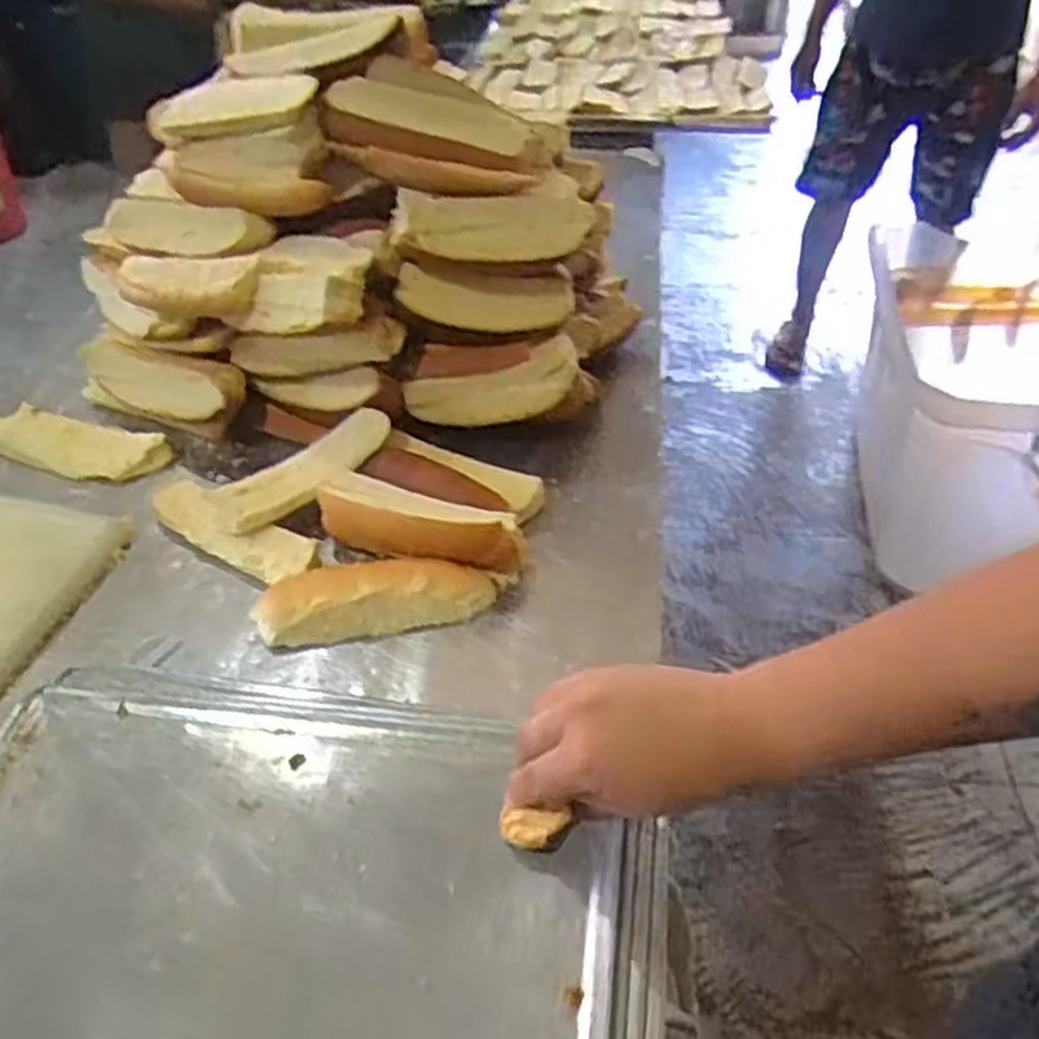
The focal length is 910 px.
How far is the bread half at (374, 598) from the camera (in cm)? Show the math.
Edges: (251, 616), (495, 581)
Actual span ~ 16.8 cm
Span in the image = sqrt((495 - 251)**2 + (616 - 581)**2) = 246 px
Distance = focal length * actual span / span in the image = 910 * 16.8 / 246 = 62.1 cm
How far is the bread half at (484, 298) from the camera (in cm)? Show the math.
Edges: (394, 295), (574, 305)
Actual span ~ 14.4 cm
Span in the image = sqrt((574 - 394)**2 + (305 - 295)**2) = 180 px
Distance = focal length * actual span / span in the image = 910 * 14.4 / 180 = 72.8 cm
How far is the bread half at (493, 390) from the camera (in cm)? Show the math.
Edges: (406, 411), (578, 357)
Actual span ~ 14.8 cm
Span in the image = sqrt((578 - 406)**2 + (411 - 357)**2) = 180 px
Distance = focal length * actual span / span in the image = 910 * 14.8 / 180 = 74.8 cm
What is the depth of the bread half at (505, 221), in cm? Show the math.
Edges: (391, 225), (592, 229)
Actual span ~ 15.7 cm
Span in the image = sqrt((592 - 391)**2 + (229 - 225)**2) = 201 px
Distance = focal length * actual span / span in the image = 910 * 15.7 / 201 = 71.1 cm
